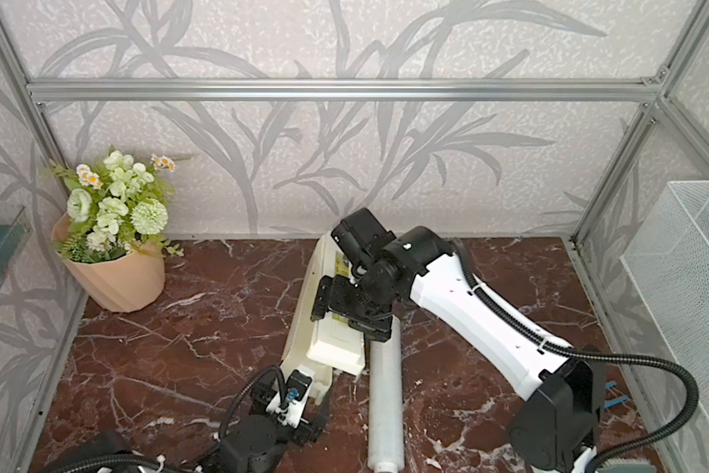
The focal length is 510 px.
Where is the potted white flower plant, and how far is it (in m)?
(109, 230), 0.881 m
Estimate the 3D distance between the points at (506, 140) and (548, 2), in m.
0.276
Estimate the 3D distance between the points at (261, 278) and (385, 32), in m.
0.558
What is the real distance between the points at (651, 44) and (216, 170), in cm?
87.1
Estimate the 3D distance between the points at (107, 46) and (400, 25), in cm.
52.6
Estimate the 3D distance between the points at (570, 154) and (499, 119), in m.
0.197
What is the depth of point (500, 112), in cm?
103.2
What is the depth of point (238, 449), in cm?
64.4
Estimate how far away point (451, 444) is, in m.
0.911
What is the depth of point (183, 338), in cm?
105.1
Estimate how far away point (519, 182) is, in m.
1.162
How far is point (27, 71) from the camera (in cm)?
93.5
